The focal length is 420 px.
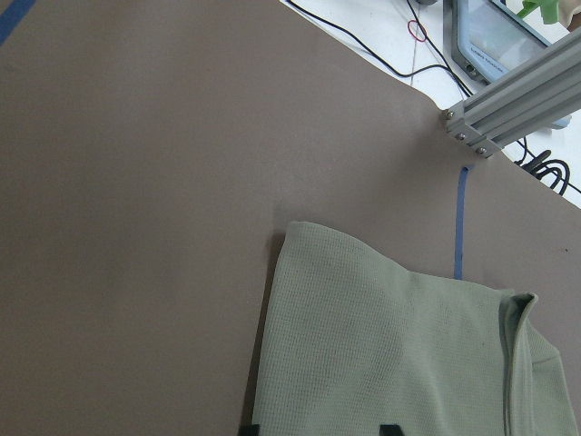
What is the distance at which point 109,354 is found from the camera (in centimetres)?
22.9

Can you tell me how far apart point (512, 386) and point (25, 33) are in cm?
46.7

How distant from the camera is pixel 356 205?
1.174ft

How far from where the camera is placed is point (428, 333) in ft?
1.151

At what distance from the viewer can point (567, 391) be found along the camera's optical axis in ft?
1.389

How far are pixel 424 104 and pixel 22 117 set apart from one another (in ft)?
1.203

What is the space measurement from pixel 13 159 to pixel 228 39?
187 millimetres

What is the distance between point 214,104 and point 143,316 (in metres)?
0.162

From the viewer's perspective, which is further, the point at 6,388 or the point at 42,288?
the point at 42,288

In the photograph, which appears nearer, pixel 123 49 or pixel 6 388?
pixel 6 388

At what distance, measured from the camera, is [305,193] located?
333 millimetres

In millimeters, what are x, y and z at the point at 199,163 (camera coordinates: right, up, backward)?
(-64, 39, -294)

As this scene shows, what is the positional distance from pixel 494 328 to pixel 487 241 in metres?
0.090

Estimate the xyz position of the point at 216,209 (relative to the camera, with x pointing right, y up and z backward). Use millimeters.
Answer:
(-51, 8, -289)

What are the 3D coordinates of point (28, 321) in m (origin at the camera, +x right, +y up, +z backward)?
(-0.134, -0.052, -0.215)

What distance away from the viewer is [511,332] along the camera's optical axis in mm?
399

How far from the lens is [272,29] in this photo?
0.372 m

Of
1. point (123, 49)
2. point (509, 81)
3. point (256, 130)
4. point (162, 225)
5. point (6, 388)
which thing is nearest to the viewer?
point (6, 388)

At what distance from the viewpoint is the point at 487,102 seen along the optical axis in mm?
410

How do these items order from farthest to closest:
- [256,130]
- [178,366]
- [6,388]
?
1. [256,130]
2. [178,366]
3. [6,388]

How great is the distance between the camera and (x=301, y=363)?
28.4cm

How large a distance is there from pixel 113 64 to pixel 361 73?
9.23 inches
